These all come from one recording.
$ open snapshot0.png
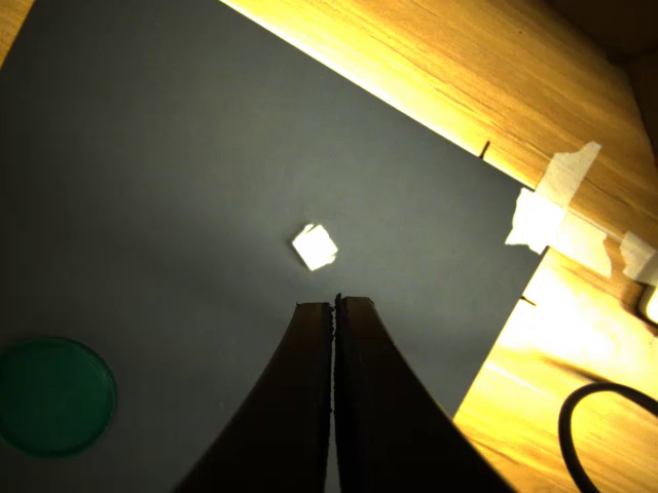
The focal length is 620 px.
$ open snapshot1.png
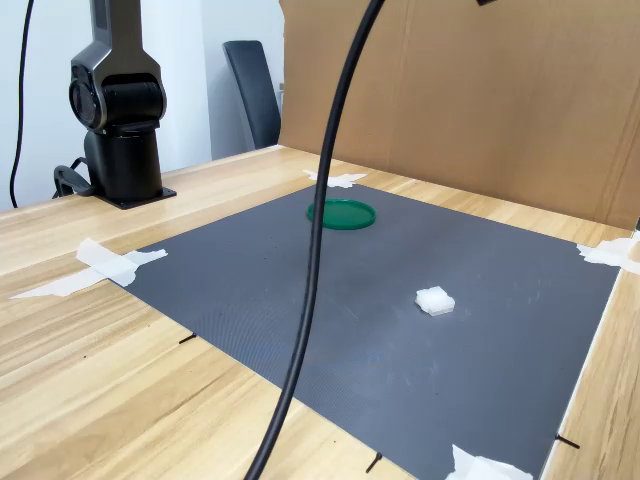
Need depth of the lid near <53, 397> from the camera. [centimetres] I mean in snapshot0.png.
Roughly 36.8 cm from the viewpoint.

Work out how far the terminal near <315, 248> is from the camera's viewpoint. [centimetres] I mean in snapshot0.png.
Roughly 38.1 cm.

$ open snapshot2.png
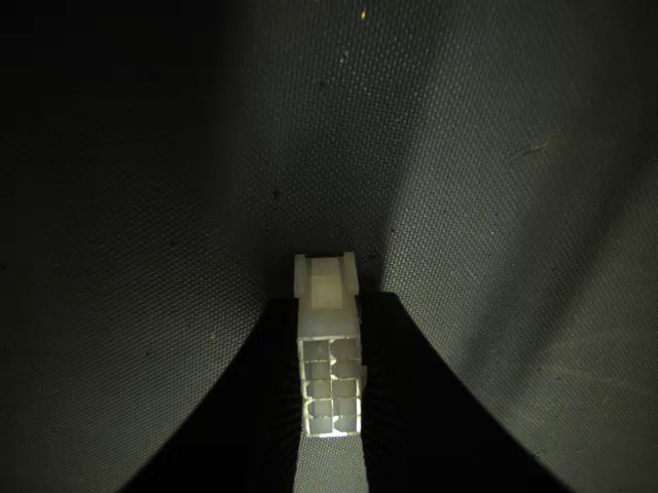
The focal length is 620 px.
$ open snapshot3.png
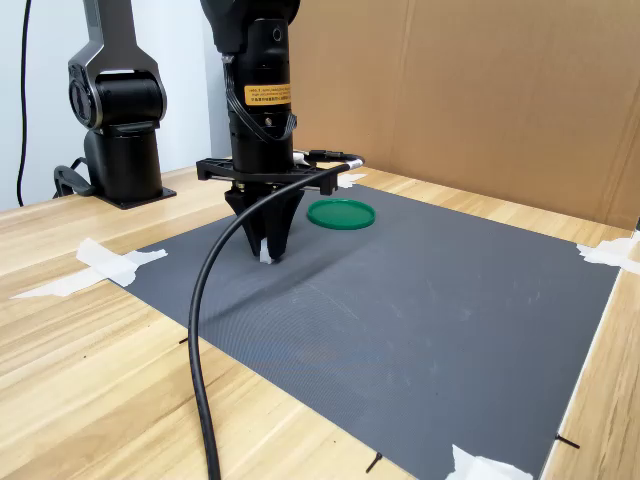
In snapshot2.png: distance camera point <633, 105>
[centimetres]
It's 12.4 cm away.

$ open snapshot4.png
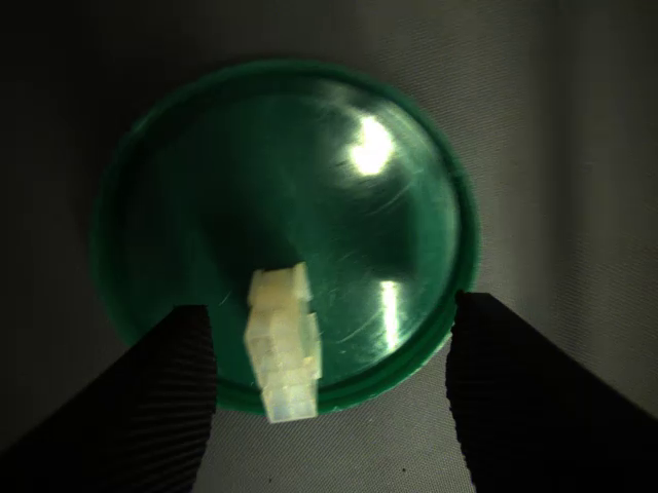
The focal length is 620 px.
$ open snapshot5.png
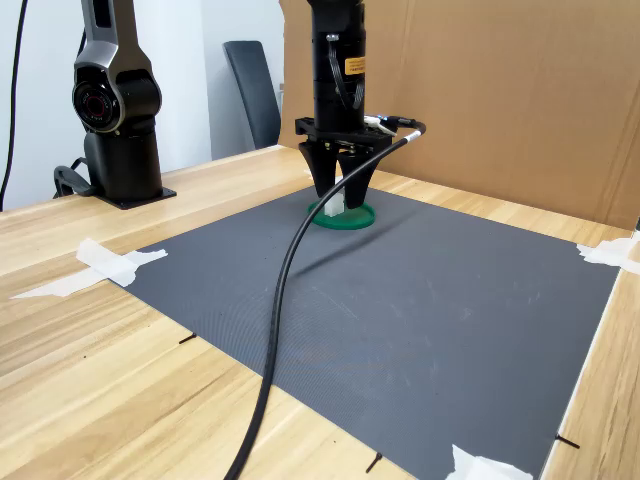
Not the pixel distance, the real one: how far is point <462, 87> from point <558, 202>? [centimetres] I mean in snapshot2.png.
That's roughly 3.6 cm.

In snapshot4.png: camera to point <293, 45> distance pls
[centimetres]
I'd say 15.4 cm.

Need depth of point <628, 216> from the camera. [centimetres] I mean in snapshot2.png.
Roughly 13.9 cm.

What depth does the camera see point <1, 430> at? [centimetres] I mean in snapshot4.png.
19.3 cm, roughly.

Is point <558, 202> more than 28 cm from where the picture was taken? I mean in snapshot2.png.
no

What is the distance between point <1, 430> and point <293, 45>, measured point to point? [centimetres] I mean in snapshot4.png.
Roughly 14.6 cm.

